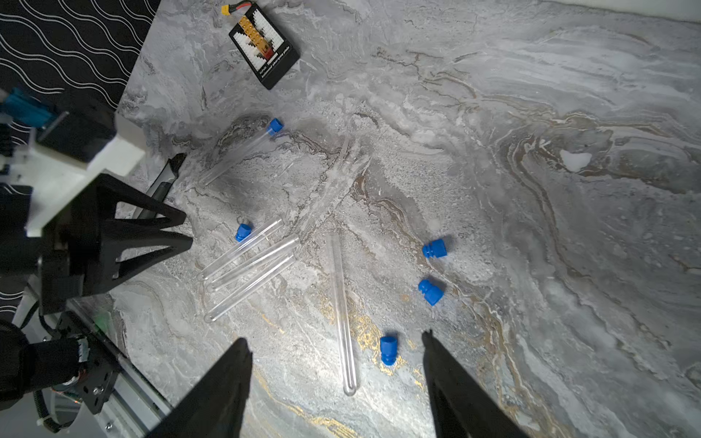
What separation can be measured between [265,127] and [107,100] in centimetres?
52.3

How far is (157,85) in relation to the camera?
0.499 m

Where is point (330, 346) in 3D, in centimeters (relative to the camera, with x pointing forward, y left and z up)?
(26.2, 1.0, -13.1)

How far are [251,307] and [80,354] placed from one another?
12.70 inches

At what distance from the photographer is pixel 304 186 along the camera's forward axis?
0.316 m

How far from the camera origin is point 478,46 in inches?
10.62

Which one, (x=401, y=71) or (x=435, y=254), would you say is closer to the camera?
(x=435, y=254)

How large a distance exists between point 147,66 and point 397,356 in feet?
2.295

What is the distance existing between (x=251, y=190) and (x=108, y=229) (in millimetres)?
169

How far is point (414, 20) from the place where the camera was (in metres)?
0.307

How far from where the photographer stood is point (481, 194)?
0.775 feet

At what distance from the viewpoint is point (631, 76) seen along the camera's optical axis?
21.3cm

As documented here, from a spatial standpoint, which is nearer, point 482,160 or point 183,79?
point 482,160

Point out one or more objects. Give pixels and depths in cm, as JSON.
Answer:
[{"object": "blue stopper", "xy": [276, 125], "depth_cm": 34.5}]

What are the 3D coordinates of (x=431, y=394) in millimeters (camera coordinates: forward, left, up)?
(88, -33, -60)

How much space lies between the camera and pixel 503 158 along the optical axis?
0.775 ft

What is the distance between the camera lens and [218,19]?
1.532ft

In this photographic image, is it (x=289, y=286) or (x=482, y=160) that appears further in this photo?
(x=289, y=286)
